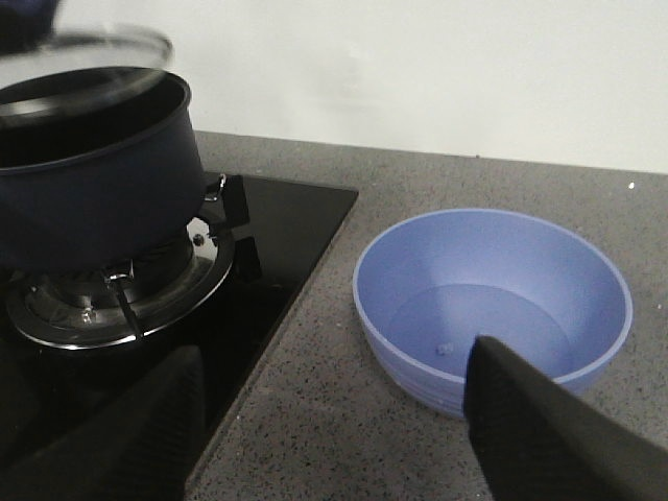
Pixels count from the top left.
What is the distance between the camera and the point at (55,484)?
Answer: about 6.4 centimeters
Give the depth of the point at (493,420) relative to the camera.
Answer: about 9.9 centimeters
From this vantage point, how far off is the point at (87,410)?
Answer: about 31.8 centimeters
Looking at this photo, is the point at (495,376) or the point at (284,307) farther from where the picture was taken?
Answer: the point at (284,307)
